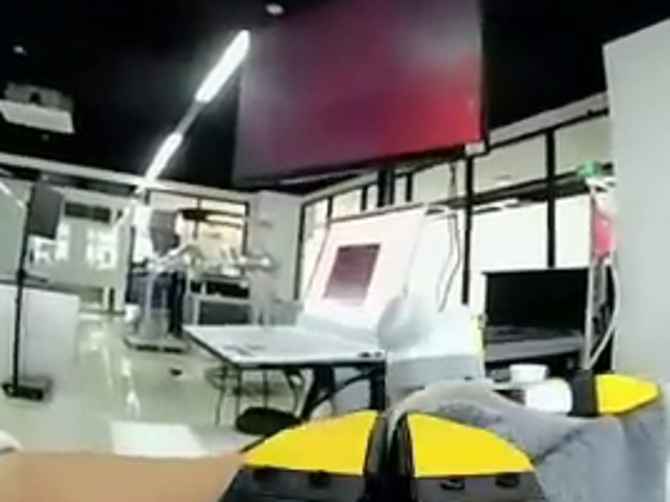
Where along the depth axis is the point at 311,133, counting from the camera in feet?
3.2 feet

Between the point at 398,241 and the point at 71,380, which is at greater depth?
the point at 71,380

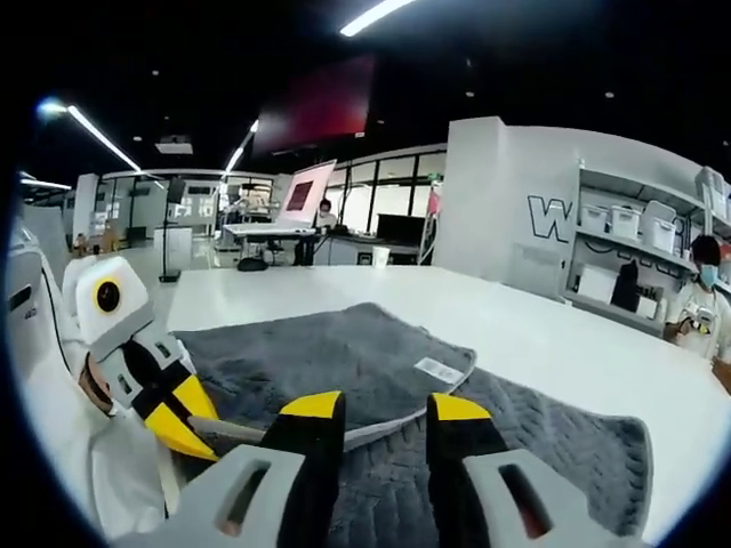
Where along the depth axis is the point at 256,376, counting from the camera in feet?
0.6 feet

Between the point at 336,284 and the point at 523,353, which is at greater depth?
the point at 336,284

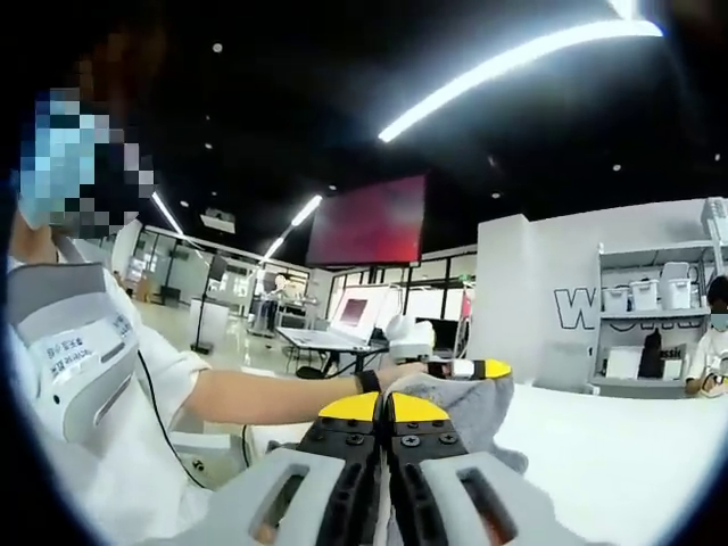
Where along the depth axis is the point at 460,241, counting from the camera in feet?
13.3 feet

Between the point at 379,222 and the point at 461,123, which is at greater depth?
the point at 461,123

